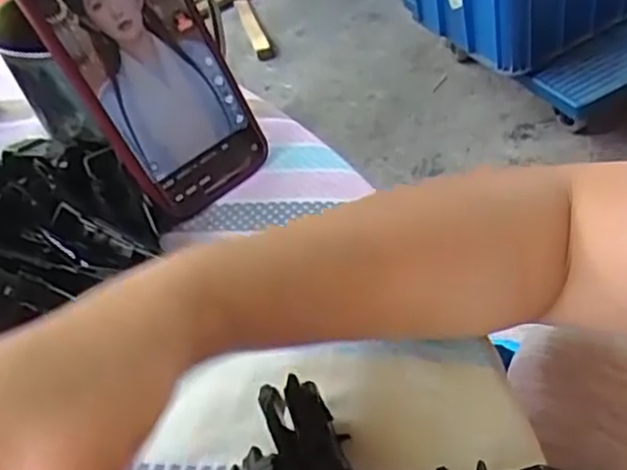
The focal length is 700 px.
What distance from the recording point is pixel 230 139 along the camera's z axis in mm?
433

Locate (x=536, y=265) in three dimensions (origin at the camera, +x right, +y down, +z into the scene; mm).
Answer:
(99, 13, 301)

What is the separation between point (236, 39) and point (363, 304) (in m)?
2.000

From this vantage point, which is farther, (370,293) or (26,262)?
(26,262)

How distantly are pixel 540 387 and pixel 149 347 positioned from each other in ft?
0.783

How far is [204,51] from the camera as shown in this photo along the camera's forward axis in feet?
1.362

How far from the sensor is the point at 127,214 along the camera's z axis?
407mm

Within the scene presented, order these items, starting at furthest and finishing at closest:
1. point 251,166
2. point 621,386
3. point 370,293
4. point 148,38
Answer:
point 251,166 → point 148,38 → point 621,386 → point 370,293

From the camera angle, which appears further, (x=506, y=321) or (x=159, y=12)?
(x=159, y=12)

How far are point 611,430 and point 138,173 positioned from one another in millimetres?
291

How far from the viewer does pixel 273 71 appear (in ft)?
7.127

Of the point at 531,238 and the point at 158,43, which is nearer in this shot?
the point at 531,238

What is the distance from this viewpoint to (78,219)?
38.9 centimetres

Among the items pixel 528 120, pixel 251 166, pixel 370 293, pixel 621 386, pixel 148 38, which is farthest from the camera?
pixel 528 120

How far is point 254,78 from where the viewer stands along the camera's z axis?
2.176 m

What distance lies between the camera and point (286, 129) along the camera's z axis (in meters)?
0.470

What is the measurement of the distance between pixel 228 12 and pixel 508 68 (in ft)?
3.487

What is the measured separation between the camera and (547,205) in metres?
0.311

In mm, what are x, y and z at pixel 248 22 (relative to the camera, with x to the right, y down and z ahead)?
(-191, -679, 2411)

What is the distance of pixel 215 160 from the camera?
428 mm

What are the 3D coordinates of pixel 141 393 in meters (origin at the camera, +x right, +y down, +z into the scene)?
(-0.049, 0.047, 0.216)

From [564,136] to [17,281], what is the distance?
1519 millimetres

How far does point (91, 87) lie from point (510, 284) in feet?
0.767
